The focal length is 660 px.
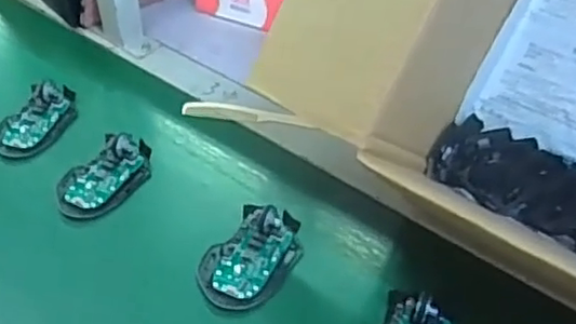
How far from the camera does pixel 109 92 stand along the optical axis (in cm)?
79.0

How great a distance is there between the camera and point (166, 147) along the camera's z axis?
70.9cm

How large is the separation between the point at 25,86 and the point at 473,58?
1.665 feet

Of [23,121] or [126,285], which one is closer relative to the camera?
[126,285]

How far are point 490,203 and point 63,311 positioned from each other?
1.267ft

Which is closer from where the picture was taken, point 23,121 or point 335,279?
point 335,279

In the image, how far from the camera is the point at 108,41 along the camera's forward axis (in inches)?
33.66

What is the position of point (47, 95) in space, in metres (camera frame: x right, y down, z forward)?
(-0.280, -0.077, 0.756)

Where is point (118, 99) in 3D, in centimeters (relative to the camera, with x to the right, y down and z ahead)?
(-20.2, -7.3, 78.0)

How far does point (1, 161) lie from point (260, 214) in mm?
304

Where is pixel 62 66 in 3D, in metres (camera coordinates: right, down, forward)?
(-0.284, -0.119, 0.822)

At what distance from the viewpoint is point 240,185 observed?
2.170 ft

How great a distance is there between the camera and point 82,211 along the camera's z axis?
64.4 centimetres

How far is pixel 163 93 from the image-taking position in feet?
2.594

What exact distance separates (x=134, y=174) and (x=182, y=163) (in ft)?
0.166

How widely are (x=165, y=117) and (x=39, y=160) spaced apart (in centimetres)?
14.9

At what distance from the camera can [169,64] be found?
82.5 centimetres

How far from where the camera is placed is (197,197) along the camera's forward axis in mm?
651

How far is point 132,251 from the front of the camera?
1.999 feet

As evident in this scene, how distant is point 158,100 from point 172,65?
0.217ft
